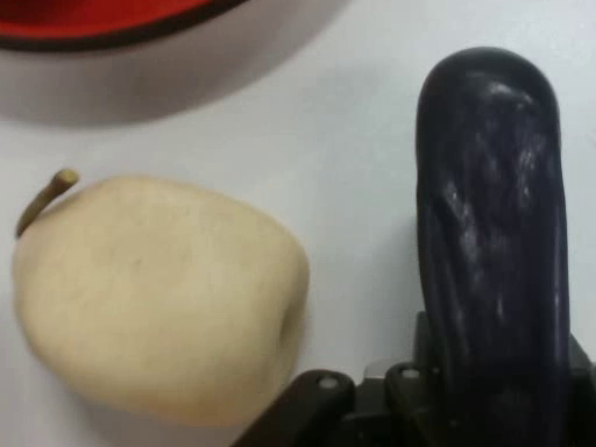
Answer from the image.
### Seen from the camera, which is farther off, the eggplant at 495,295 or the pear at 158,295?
pear

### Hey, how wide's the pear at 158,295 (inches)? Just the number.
3.5

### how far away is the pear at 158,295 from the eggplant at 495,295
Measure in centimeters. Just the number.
8.9

